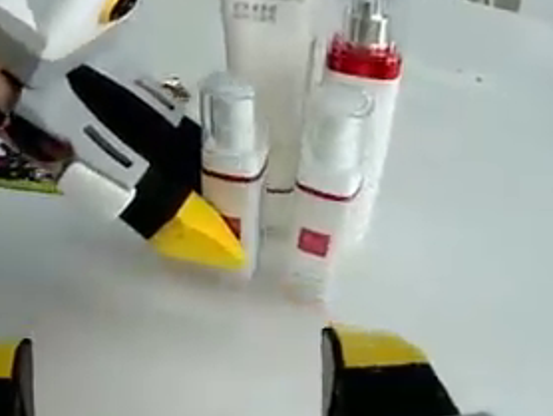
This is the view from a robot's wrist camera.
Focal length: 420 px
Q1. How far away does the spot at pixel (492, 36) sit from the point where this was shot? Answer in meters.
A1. Maybe 0.658 meters.

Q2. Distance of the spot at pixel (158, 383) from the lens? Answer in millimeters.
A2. It's 190 millimeters away.

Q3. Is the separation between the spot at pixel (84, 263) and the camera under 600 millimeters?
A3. Yes

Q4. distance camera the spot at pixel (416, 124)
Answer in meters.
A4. Roughly 0.396 meters.

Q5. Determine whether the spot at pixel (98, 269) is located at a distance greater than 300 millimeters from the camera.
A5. No

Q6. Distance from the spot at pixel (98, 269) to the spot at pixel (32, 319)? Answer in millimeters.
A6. Roughly 52 millimeters.

